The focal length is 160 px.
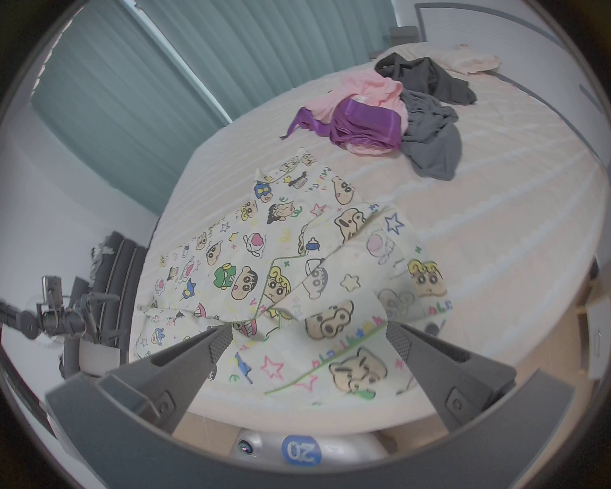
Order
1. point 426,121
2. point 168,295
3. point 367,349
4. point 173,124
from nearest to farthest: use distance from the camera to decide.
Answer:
point 367,349 < point 426,121 < point 168,295 < point 173,124

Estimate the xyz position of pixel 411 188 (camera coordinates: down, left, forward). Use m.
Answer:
(-0.085, -0.160, 0.213)

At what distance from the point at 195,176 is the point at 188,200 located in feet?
0.656

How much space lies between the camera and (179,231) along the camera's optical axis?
45.3 cm

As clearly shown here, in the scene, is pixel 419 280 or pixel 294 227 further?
pixel 294 227

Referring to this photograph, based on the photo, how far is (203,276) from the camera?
29.4 cm

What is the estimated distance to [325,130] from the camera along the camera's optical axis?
360 millimetres

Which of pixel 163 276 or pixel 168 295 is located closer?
pixel 168 295

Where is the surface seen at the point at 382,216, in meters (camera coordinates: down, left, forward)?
(-0.036, -0.100, 0.197)

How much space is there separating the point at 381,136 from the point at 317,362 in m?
0.320

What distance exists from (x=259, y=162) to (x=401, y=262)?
42.6 centimetres

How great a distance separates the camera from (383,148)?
9.72 inches

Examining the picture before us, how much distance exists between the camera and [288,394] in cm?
13.8

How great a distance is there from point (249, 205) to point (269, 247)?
11.6 centimetres

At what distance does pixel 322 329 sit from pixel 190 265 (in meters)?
0.342

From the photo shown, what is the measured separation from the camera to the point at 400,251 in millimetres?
179

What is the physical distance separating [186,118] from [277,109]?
1119 millimetres

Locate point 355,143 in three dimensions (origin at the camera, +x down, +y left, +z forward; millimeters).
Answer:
(-186, -93, 264)

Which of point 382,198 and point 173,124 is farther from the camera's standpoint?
point 173,124

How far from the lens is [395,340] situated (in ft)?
0.270

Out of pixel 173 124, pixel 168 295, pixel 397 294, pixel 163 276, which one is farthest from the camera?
pixel 173 124

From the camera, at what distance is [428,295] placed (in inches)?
5.47

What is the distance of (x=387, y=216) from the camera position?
0.624 ft
